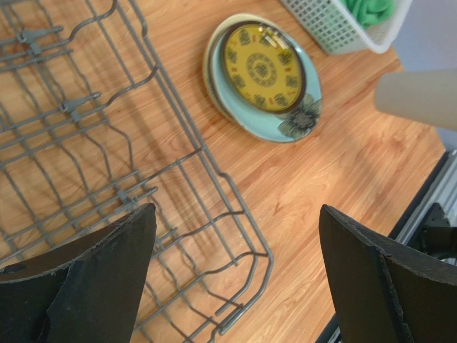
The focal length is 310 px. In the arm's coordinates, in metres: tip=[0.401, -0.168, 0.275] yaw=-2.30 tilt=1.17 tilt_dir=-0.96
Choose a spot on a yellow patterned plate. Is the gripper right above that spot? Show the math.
Yellow patterned plate: at (263, 67)
Where the gripper would land: (138, 233)
Offset right in the image ≈ 0.160 m
Offset up in the image ≈ 0.257 m
Image right, in the arm's axes = (cos(yaw), sin(yaw)) = (cos(-2.30), sin(-2.30)) = (-0.666, -0.746)
Image up, in the arm's axes = (-sin(yaw), cos(yaw)) = (0.746, -0.666)
Move = offset right × image right + offset up × image up = 0.160 × (-0.666, -0.746) + 0.257 × (0.746, -0.666) = (0.085, -0.291) m
New position = tip + move = (0.401, -0.168) + (0.085, -0.291) = (0.486, -0.459) m
Length of the move = √(0.085² + (-0.291)²) = 0.303 m
Lined up (within 0.02 m)? 0.303 ≥ 0.02, so no
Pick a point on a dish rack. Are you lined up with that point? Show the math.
Dish rack: at (55, 151)
Where the gripper would land: (138, 233)
Offset right in the image ≈ -0.099 m
Offset up in the image ≈ 0.086 m
Image right, in the arm's axes = (cos(yaw), sin(yaw)) = (cos(-2.30), sin(-2.30)) = (-0.666, -0.746)
Image up, in the arm's axes = (-sin(yaw), cos(yaw)) = (0.746, -0.666)
Move = offset right × image right + offset up × image up = -0.099 × (-0.666, -0.746) + 0.086 × (0.746, -0.666) = (0.130, 0.017) m
New position = tip + move = (0.401, -0.168) + (0.130, 0.017) = (0.531, -0.151) m
Length of the move = √(0.130² + 0.017²) = 0.131 m
Lined up (within 0.02 m)? 0.131 ≥ 0.02, so no
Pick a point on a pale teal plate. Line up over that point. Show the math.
Pale teal plate: at (284, 127)
Where the gripper would land: (138, 233)
Offset right in the image ≈ 0.198 m
Offset up in the image ≈ 0.165 m
Image right, in the arm's axes = (cos(yaw), sin(yaw)) = (cos(-2.30), sin(-2.30)) = (-0.666, -0.746)
Image up, in the arm's axes = (-sin(yaw), cos(yaw)) = (0.746, -0.666)
Move = offset right × image right + offset up × image up = 0.198 × (-0.666, -0.746) + 0.165 × (0.746, -0.666) = (-0.009, -0.258) m
New position = tip + move = (0.401, -0.168) + (-0.009, -0.258) = (0.392, -0.426) m
Length of the move = √((-0.009)² + (-0.258)²) = 0.258 m
Lined up already (within 0.02 m)? 0.258 ≥ 0.02, so no
